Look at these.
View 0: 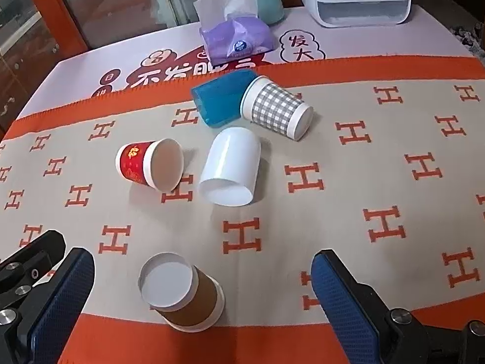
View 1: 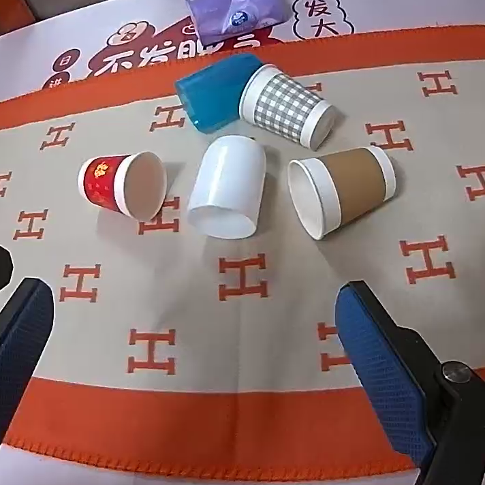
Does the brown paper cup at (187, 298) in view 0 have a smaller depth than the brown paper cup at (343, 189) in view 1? yes
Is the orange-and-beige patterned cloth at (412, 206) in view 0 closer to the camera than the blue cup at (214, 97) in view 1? yes
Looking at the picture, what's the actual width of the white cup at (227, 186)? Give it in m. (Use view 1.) 0.066 metres
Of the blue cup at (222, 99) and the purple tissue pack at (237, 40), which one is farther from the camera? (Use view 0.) the purple tissue pack
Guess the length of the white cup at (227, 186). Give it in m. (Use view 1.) 0.105 metres
